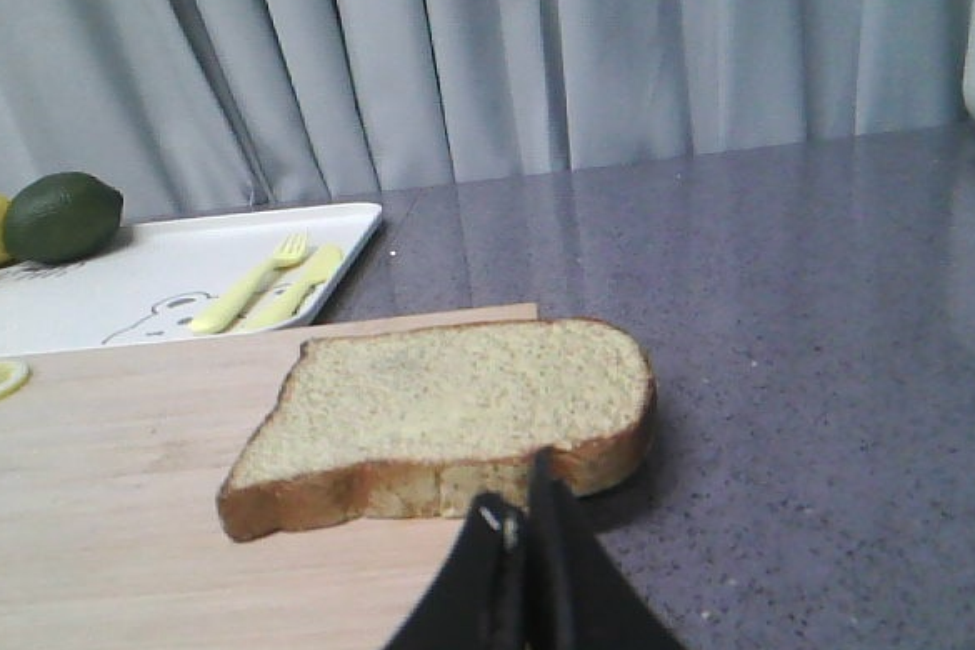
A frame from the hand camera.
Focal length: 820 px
* **end effector lateral offset to the bread:** left 4.3 centimeters
* **tool tip to the bread along axis:** 15.1 centimeters
